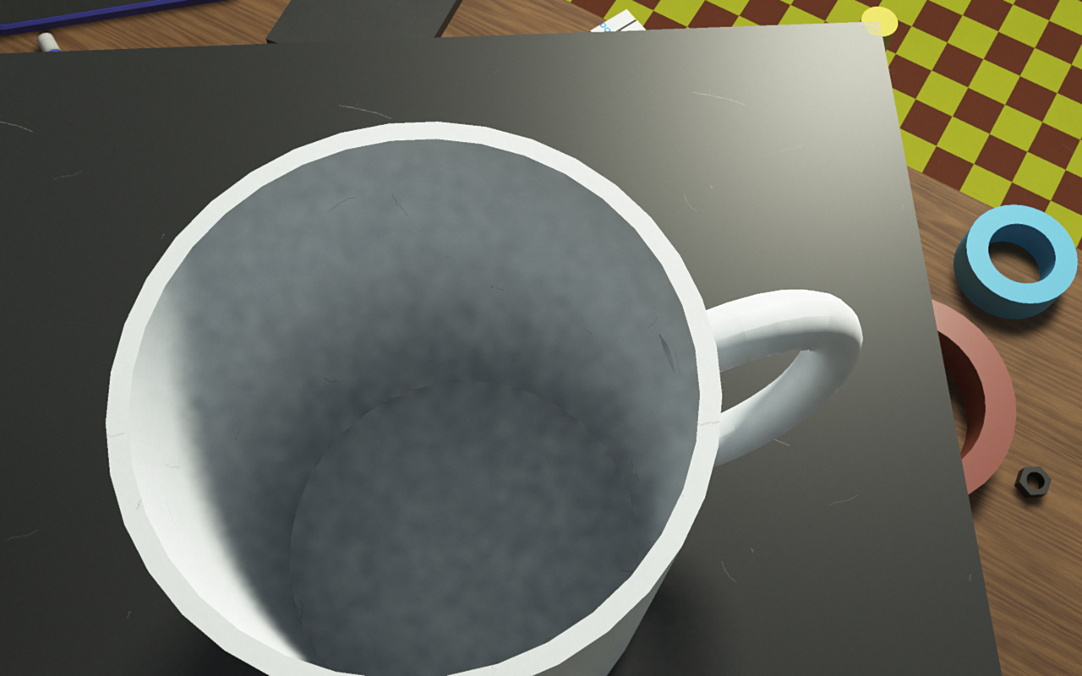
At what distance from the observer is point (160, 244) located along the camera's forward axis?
29.2 centimetres

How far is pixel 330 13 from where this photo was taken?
613mm

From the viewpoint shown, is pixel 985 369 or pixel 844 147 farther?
pixel 985 369

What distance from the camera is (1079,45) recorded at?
1482 mm

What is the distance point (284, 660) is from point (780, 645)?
0.14m

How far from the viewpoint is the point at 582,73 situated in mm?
311

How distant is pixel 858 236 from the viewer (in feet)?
0.96

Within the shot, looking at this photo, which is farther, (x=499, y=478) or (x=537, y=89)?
(x=537, y=89)

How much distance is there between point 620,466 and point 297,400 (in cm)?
7.5

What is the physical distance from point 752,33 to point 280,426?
173mm

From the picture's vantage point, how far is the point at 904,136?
1.43m

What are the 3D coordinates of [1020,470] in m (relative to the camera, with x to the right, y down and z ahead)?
(0.220, 0.061, 0.523)

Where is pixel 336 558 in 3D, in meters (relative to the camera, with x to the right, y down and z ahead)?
(-0.046, 0.050, 0.257)

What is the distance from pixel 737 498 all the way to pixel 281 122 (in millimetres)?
154

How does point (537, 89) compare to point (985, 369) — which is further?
point (985, 369)

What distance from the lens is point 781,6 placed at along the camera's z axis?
1505 millimetres

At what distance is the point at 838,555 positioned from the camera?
0.858 ft
